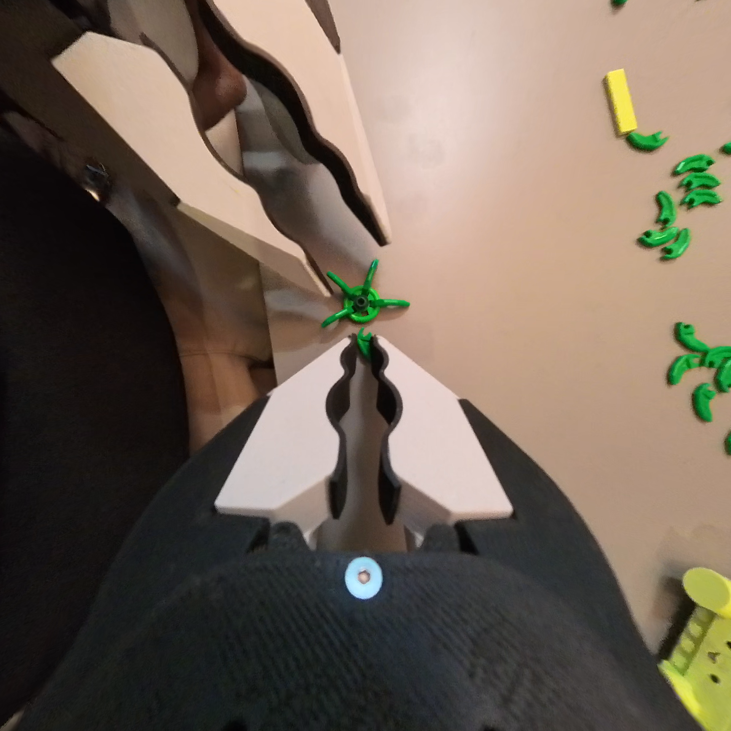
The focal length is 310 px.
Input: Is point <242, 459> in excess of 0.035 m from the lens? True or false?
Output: true
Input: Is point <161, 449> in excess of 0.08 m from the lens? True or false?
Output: true
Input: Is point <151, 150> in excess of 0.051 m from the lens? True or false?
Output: true
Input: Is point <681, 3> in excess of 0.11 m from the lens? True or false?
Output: true
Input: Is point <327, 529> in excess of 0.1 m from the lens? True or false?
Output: true
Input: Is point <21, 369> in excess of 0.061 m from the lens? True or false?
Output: true
